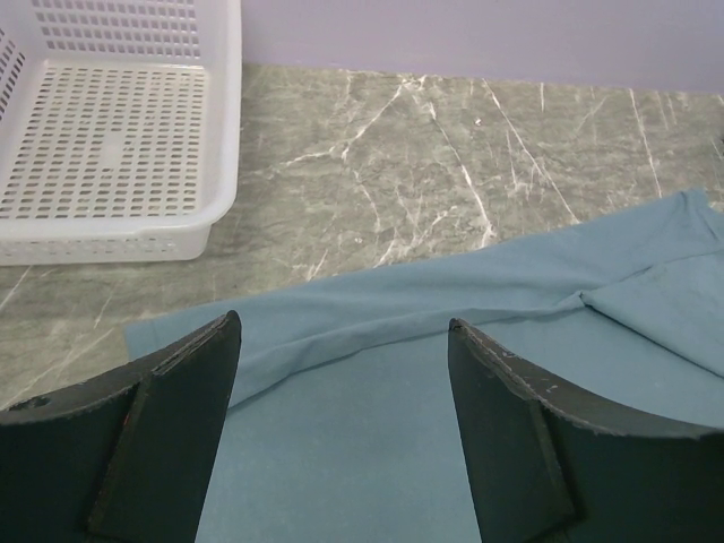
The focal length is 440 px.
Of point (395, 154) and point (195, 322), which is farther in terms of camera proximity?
point (395, 154)

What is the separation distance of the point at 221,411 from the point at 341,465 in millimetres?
231

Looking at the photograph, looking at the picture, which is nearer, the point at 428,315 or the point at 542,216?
the point at 428,315

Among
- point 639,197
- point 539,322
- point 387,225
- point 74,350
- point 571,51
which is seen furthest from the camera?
point 571,51

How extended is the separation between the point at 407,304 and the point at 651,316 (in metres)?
0.255

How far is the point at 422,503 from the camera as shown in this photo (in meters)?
0.331

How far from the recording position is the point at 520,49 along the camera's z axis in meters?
0.590

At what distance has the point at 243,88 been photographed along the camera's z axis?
53.3cm

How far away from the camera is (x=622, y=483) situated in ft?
0.175

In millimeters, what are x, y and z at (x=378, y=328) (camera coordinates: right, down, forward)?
(16, 48, 393)

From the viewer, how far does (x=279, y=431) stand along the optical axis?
34.1 cm

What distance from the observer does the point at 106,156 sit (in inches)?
17.40

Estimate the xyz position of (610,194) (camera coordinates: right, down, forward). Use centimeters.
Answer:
(30.6, -9.8, 53.7)

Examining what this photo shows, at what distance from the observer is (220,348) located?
12.9 centimetres

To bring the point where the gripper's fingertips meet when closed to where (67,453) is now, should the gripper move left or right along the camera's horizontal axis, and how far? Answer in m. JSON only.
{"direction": "left", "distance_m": 0.037}

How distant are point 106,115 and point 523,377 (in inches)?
20.55

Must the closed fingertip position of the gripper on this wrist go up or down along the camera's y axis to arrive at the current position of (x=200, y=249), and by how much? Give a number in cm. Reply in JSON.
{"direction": "up", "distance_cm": 4.0}

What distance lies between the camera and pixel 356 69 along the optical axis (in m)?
0.585

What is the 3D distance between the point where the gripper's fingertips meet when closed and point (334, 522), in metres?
0.232

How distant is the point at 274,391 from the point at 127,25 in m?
0.437

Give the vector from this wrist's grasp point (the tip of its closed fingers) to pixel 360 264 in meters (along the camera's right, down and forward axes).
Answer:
(0.006, -0.028, 0.281)

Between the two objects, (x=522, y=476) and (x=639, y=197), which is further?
(x=639, y=197)

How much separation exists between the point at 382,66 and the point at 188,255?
0.376m

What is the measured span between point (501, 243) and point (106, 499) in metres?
0.442

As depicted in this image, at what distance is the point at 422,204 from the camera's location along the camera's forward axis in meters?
0.482

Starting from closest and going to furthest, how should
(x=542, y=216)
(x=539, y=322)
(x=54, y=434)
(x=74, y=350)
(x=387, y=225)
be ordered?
(x=54, y=434) < (x=74, y=350) < (x=539, y=322) < (x=387, y=225) < (x=542, y=216)

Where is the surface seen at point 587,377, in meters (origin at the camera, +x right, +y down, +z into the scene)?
(0.209, 0.095, 0.404)
